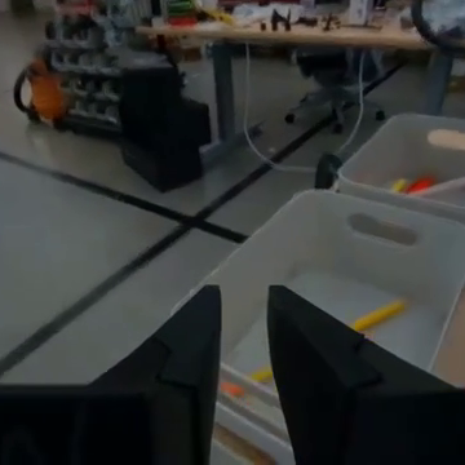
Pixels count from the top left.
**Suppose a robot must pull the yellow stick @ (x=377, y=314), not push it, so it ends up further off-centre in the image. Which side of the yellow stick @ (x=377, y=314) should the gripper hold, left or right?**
right

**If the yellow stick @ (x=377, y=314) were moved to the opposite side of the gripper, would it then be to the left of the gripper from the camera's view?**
yes

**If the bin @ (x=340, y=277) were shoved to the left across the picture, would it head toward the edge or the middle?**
the middle

